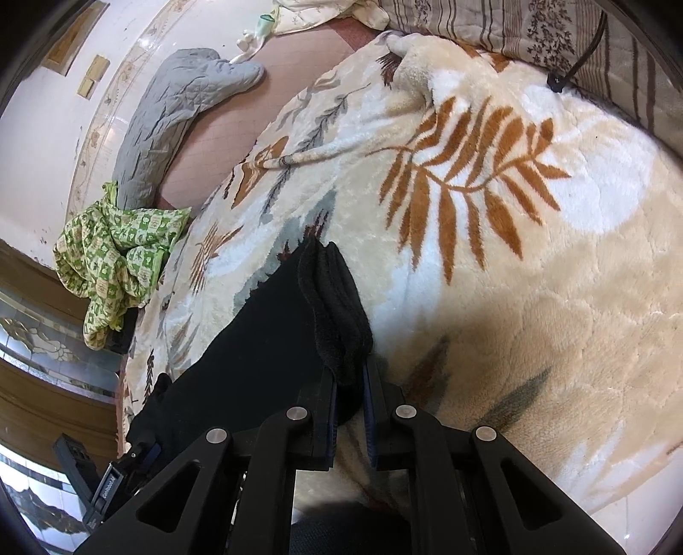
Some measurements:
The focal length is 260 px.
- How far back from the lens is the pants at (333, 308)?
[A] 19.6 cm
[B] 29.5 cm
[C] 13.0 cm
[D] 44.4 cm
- [C]
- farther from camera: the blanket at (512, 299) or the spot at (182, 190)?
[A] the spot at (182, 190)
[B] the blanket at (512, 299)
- [A]
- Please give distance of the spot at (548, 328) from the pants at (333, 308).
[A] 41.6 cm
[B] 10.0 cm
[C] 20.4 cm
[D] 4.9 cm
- [B]
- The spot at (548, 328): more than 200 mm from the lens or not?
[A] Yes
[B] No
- [B]
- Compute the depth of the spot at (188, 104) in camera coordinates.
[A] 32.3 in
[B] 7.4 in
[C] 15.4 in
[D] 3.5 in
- [C]
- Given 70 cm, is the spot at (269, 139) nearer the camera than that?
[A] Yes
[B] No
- [A]
